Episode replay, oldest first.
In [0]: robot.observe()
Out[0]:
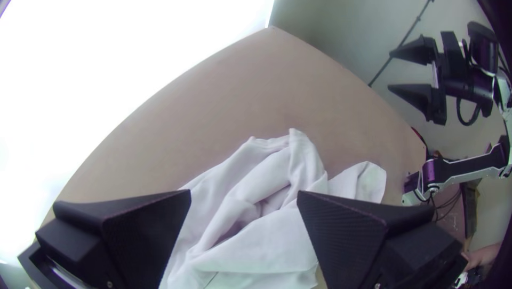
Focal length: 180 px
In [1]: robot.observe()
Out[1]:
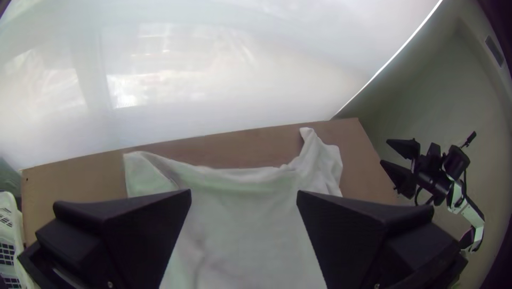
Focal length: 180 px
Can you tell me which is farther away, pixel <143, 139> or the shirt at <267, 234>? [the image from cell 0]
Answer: Pixel <143, 139>.
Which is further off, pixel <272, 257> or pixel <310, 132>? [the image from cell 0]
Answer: Pixel <310, 132>.
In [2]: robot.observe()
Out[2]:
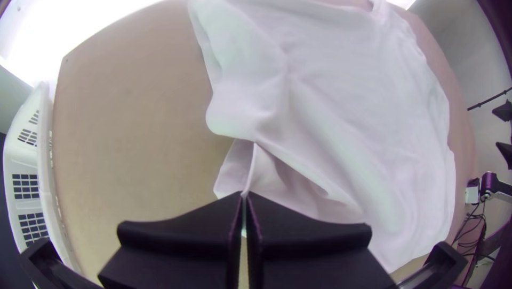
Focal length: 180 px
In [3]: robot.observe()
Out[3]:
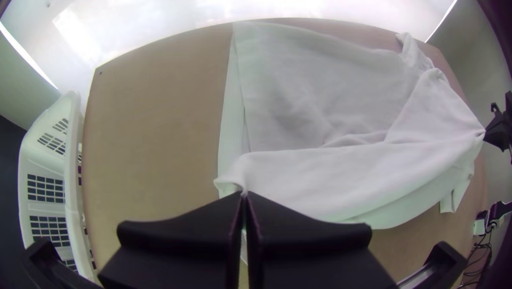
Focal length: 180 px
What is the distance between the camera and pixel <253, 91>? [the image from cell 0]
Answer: 0.413 m.
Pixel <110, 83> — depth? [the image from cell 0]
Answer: 0.447 m.
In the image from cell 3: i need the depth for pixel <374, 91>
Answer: 0.242 m.
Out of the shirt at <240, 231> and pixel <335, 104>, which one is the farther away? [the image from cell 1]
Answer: Pixel <335, 104>.
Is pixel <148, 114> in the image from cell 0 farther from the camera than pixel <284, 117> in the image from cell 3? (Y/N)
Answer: Y.
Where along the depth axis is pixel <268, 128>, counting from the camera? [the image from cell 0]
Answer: 0.373 m.
